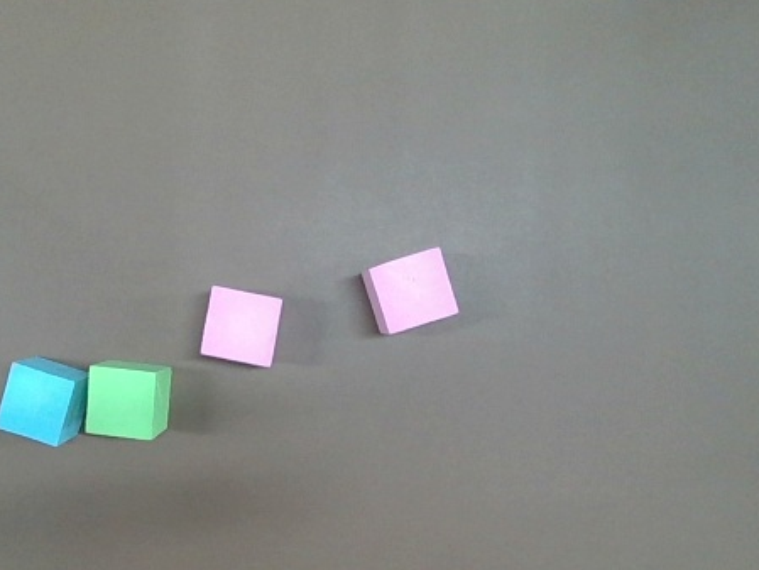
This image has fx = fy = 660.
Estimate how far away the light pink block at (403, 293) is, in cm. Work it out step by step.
Actual size ≈ 6.7 cm
Edges: (372, 303), (448, 280)
Apparent size = √((448 - 372)² + (303 - 280)²) = 79 px
Depth = focal length × actual size / apparent size = 660 × 6.7 / 79 = 56.0 cm
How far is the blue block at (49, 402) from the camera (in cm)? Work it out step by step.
Actual size ≈ 6.9 cm
Edges: (6, 389), (83, 413)
Apparent size = √((83 - 6)² + (413 - 389)²) = 81 px
Depth = focal length × actual size / apparent size = 660 × 6.9 / 81 = 56.2 cm
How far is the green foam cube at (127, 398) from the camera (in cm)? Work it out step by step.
Actual size ≈ 6.7 cm
Edges: (124, 437), (131, 362)
Apparent size = √((131 - 124)² + (437 - 362)²) = 75 px
Depth = focal length × actual size / apparent size = 660 × 6.7 / 75 = 59.0 cm
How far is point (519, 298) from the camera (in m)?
0.612
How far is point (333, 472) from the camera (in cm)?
63.3
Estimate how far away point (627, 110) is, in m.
0.591
